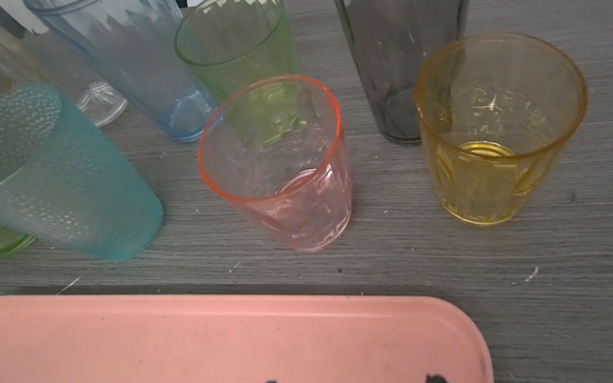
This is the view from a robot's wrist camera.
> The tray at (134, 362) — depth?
10.6 inches
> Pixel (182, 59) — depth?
10.6 inches
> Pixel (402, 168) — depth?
11.0 inches
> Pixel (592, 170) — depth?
9.2 inches
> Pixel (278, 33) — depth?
10.1 inches
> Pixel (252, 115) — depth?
9.6 inches
